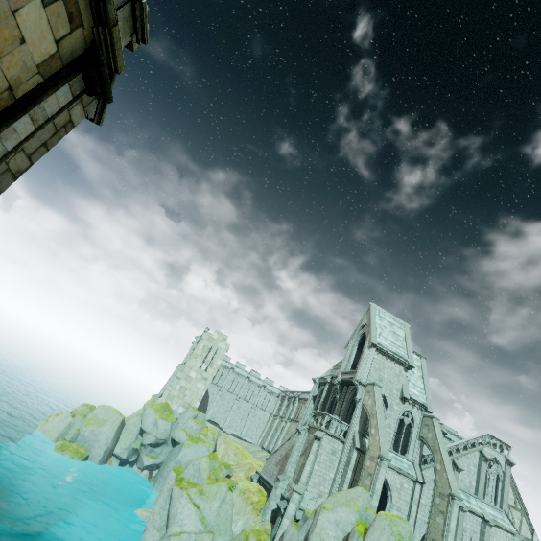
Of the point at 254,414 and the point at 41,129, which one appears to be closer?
the point at 41,129

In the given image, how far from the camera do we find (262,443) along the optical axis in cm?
5664

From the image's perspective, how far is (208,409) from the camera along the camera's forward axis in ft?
188

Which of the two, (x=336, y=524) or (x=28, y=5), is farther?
(x=336, y=524)

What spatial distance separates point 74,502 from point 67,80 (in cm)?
3728

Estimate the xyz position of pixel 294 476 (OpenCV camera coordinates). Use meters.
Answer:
(2.25, 18.84, 27.35)

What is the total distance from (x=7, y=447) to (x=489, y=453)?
175 ft

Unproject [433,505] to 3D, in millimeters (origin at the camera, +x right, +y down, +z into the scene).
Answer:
(13405, 19446, 24617)

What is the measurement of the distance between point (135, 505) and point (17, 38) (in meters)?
41.1

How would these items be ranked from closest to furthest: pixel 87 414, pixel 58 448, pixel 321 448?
pixel 321 448 < pixel 58 448 < pixel 87 414

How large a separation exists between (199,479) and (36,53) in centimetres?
3002

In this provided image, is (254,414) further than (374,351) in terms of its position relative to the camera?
Yes

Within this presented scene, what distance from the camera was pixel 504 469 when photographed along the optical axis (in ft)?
105

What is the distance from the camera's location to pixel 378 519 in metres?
17.7

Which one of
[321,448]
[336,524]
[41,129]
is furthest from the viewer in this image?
[321,448]

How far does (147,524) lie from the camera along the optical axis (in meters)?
24.4

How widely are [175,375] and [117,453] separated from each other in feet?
46.6

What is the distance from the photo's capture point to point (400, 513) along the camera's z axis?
1023 inches

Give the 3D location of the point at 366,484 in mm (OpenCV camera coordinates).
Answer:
(7334, 16330, 22745)

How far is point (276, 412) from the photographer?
6000cm

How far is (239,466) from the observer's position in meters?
38.9

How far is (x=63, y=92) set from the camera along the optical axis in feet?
18.7

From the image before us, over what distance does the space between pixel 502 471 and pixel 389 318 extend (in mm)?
19344
